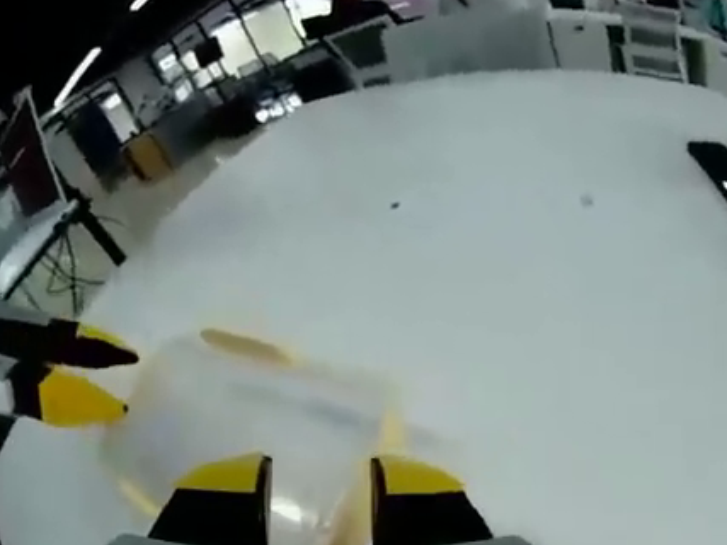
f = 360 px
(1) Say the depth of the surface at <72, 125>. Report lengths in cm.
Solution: 380.1 centimetres
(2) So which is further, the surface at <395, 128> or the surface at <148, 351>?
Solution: the surface at <395, 128>
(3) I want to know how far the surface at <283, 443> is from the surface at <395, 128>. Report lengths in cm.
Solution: 53.1 centimetres
